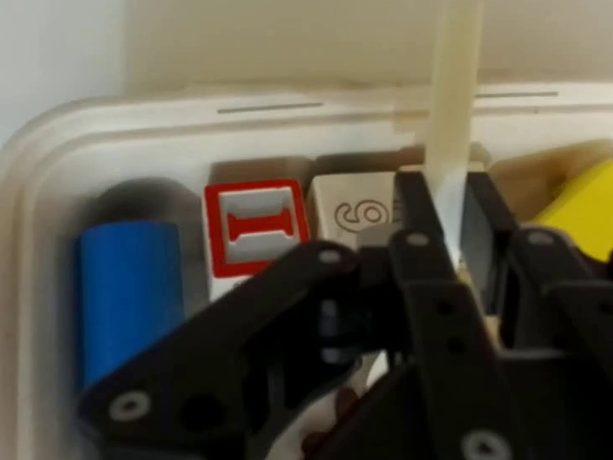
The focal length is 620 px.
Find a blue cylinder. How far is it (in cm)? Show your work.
Position in the image: (129, 250)
Opposite edges: (79, 305), (182, 302)
Size in the image = √((182 - 79)² + (305 - 302)²) = 103 px
Real size ≈ 2.8 cm
Depth = focal length × real size / size in the image = 620 × 2.8 / 103 = 16.9 cm
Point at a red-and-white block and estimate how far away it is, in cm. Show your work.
Position in the image: (252, 209)
Opposite edges: (206, 243), (309, 234)
Size in the image = √((309 - 206)² + (243 - 234)²) = 103 px
Real size ≈ 3.1 cm
Depth = focal length × real size / size in the image = 620 × 3.1 / 103 = 18.7 cm
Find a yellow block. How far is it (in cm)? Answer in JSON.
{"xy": [604, 212], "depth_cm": 22.2}
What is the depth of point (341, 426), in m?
0.084
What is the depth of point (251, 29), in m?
0.246
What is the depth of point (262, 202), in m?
0.192
